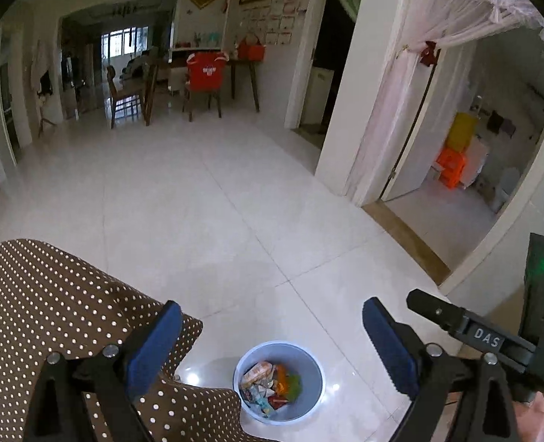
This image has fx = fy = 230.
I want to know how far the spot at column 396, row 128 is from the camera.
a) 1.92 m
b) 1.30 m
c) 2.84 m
b
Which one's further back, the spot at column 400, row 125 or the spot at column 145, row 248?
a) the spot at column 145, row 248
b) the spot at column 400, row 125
b
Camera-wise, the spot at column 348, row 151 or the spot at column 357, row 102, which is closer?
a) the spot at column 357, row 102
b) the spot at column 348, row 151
a
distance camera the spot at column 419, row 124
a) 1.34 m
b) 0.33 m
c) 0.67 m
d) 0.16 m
a
